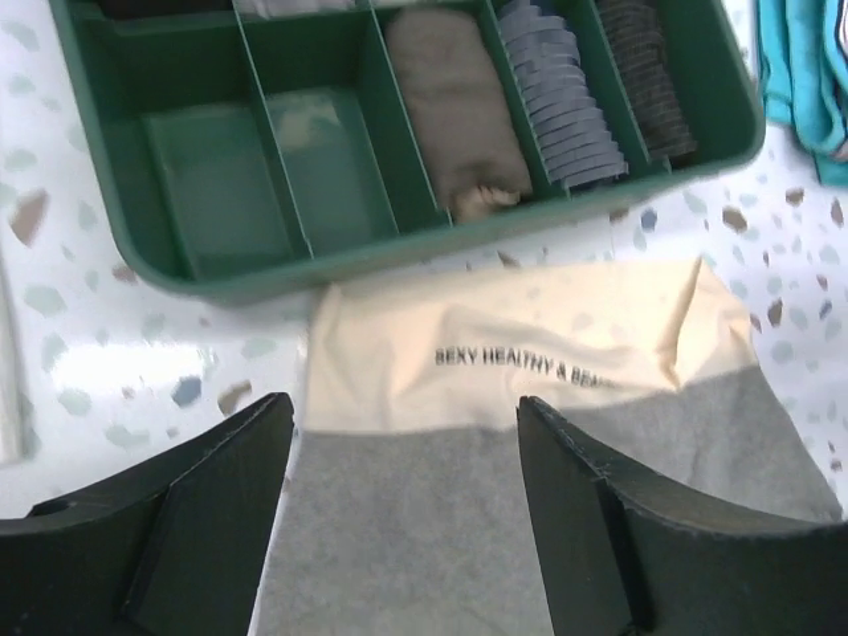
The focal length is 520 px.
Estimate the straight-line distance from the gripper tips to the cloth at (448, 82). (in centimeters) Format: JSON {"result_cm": 16.8}
